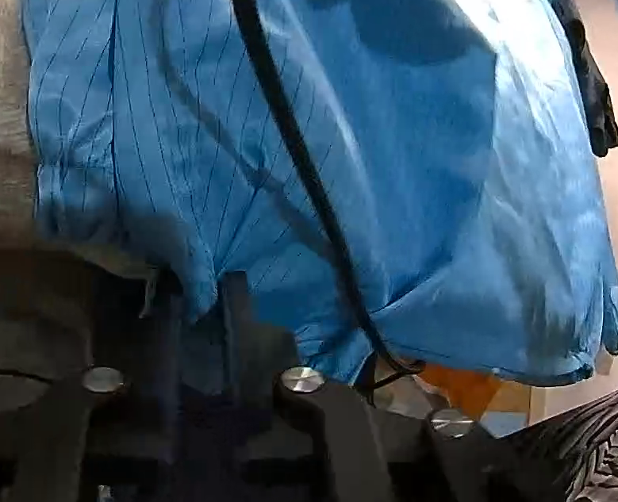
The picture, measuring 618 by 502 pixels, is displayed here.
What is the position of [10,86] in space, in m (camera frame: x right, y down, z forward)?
(-0.072, -0.039, 0.099)

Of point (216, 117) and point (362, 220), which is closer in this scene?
point (216, 117)

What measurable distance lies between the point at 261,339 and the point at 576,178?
0.478 metres

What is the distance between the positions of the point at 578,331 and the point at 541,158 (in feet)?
0.514

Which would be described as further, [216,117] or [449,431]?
[216,117]

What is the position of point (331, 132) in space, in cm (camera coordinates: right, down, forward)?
(0.8, -3.8, 16.0)

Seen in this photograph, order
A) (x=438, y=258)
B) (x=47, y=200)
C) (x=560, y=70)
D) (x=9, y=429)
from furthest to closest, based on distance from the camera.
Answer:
(x=560, y=70) → (x=438, y=258) → (x=47, y=200) → (x=9, y=429)

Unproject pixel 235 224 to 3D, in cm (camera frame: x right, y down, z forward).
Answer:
(-2.1, -0.8, 14.0)

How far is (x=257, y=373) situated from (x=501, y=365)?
25.1cm

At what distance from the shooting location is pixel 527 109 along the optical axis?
382 mm

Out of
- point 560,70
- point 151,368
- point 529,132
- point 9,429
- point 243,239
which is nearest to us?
point 9,429

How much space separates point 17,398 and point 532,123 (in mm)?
493

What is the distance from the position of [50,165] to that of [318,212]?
83 millimetres

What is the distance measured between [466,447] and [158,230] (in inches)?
3.50

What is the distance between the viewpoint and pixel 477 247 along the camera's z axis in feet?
0.835

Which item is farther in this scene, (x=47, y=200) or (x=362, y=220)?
(x=362, y=220)

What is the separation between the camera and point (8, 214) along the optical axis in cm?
10.9

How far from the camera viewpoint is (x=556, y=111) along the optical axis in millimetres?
486

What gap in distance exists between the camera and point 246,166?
0.140 m

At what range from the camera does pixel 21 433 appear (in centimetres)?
6.5

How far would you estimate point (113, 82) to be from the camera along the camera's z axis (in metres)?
0.115

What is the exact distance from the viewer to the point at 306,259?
0.161 metres

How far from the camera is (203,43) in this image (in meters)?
0.127
